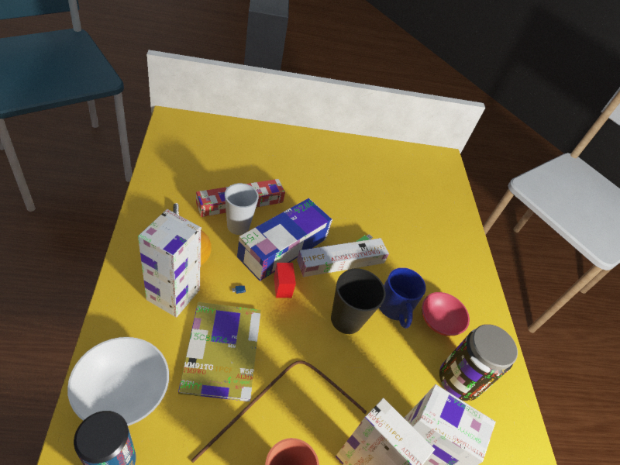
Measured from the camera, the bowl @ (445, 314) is 39.3 in away.
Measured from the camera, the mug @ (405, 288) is 39.5 in away.
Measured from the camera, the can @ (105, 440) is 24.7 in away.
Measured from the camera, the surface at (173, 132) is 47.5 in away.
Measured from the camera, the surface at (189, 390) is 31.5 in away.
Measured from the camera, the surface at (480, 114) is 50.7 in away.
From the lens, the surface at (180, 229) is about 30.8 in away.
